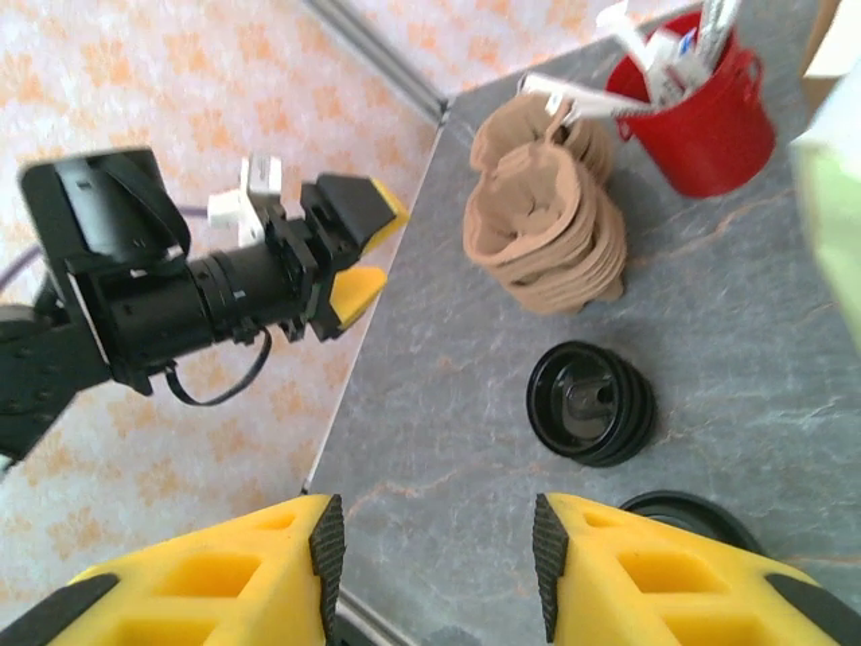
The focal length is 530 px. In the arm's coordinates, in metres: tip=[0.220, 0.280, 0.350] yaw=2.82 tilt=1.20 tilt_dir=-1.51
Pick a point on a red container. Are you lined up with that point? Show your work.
Red container: at (709, 141)
Spot straight below the gripper: (850, 624)
Offset right in the image ~ 0.041 m (measured in the arm's xy plane; from this camera angle, the point appears left of the landing spot)
Offset up in the image ~ 0.316 m
Image right, in the arm's axes = (cos(yaw), sin(yaw)) = (cos(2.82), sin(2.82)) = (-0.949, 0.316)
Image up, in the arm's axes = (-sin(yaw), cos(yaw)) = (-0.316, -0.949)
Move = offset right * image right + offset up * image up = 0.041 * (-0.949, 0.316) + 0.316 * (-0.316, -0.949) = (-0.139, -0.287) m
Target = tip + move = (0.220, 0.280) + (-0.139, -0.287) = (0.081, -0.007) m
Length of the move = sqrt((-0.139)**2 + (-0.287)**2) = 0.319 m
Lined up (within 0.02 m)? 0.319 >= 0.02, so no
